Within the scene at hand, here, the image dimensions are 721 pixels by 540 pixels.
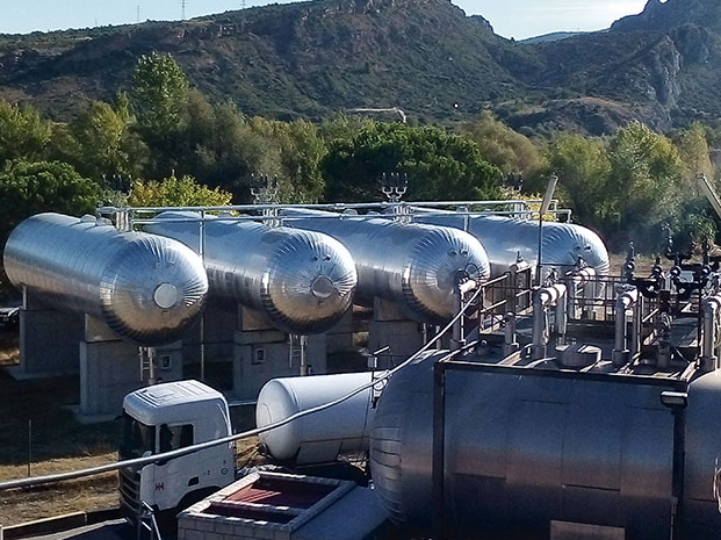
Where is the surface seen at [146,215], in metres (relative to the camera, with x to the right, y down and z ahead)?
(-7.55, -1.93, 38.51)

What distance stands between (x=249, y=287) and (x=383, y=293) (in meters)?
4.28

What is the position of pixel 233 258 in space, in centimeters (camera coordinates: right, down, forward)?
(-311, -29, 2676)

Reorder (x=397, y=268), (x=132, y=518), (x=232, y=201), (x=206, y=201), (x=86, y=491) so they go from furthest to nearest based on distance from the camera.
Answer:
(x=232, y=201)
(x=206, y=201)
(x=397, y=268)
(x=86, y=491)
(x=132, y=518)

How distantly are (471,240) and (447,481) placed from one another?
15797 millimetres

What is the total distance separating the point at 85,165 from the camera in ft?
200

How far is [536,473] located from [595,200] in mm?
49613

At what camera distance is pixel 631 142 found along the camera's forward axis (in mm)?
64619

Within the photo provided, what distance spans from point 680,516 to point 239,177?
50236 mm

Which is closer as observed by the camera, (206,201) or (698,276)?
(698,276)

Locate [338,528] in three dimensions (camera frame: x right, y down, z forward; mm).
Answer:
(-274, 3217, 13564)

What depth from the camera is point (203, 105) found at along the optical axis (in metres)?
63.9

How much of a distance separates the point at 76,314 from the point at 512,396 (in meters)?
16.6

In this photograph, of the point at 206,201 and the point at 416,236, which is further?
the point at 206,201

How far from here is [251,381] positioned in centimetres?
2675

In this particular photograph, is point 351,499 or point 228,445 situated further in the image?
point 228,445

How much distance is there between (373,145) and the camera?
5382 cm

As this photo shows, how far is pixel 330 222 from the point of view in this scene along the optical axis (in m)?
32.5

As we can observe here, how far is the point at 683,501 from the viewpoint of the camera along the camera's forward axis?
11464 mm

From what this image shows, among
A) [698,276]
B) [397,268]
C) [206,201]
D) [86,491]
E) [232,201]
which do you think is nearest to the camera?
[698,276]

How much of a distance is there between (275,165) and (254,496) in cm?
4723

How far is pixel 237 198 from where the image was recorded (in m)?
58.9

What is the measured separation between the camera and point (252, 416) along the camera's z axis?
2537 centimetres
